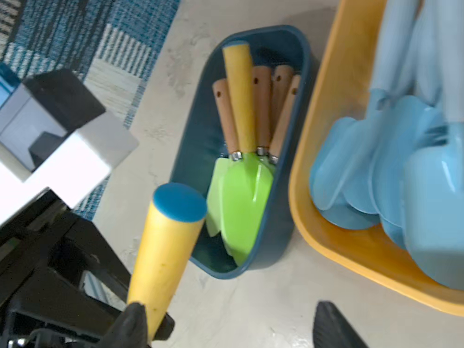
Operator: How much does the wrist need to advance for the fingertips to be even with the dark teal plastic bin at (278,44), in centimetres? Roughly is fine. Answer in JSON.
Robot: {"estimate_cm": 30}
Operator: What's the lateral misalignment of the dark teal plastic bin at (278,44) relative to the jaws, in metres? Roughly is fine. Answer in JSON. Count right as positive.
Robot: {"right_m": 0.05}
